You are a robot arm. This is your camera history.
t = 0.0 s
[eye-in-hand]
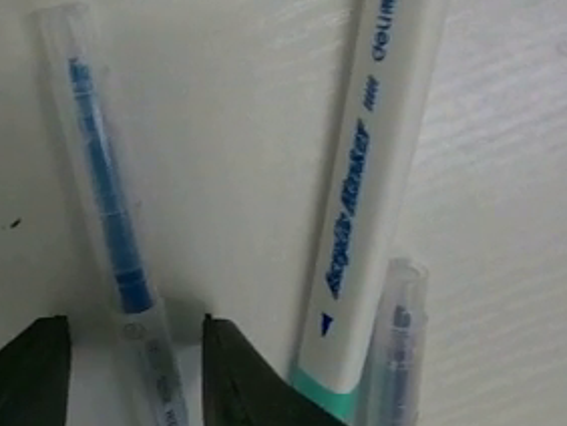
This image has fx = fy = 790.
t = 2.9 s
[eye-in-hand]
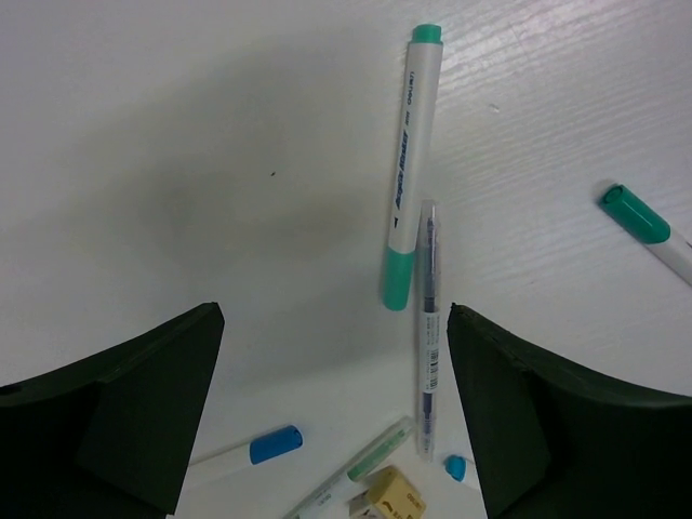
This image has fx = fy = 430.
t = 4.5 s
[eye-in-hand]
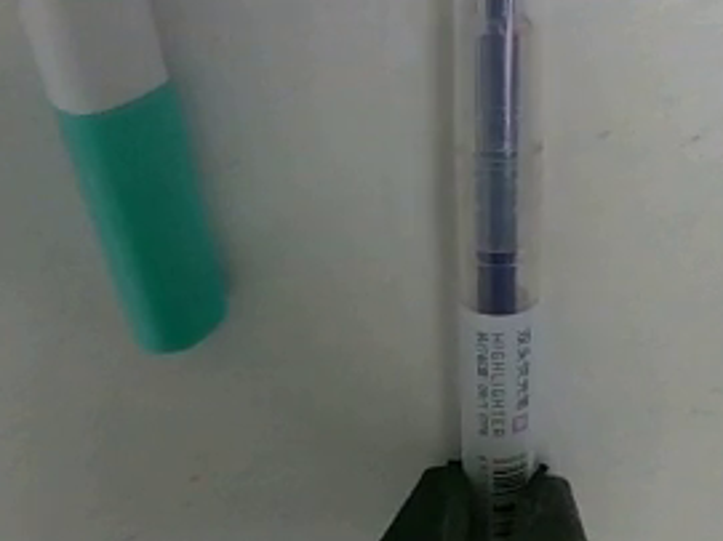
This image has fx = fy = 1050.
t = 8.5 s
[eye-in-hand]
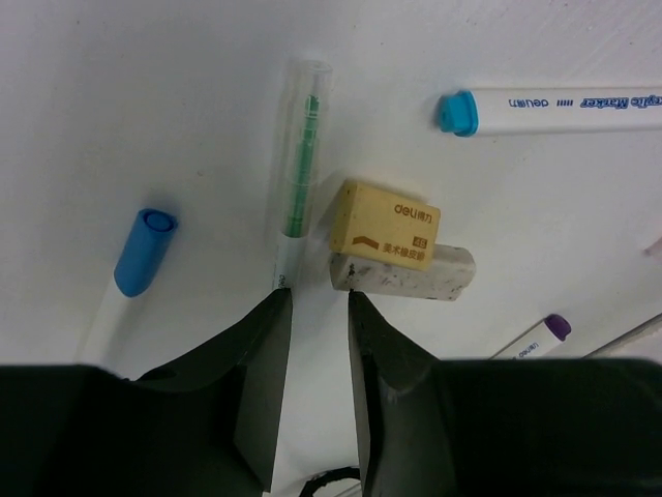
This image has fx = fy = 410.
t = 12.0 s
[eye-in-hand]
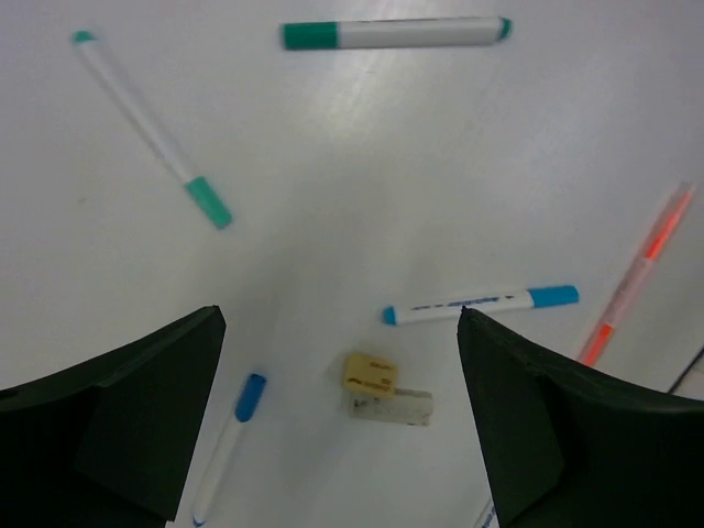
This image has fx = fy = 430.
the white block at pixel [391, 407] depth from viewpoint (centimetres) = 28.0
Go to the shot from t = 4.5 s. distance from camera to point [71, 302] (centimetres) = 13.8
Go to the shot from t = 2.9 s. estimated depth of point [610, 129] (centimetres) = 17.6
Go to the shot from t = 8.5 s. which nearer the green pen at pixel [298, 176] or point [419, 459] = point [419, 459]
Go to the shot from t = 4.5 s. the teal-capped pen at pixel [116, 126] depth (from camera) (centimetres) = 11.9
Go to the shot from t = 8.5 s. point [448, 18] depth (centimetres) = 10.1
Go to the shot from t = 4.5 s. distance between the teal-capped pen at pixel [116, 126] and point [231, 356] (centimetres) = 3.5
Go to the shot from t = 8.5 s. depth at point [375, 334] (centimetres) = 9.7
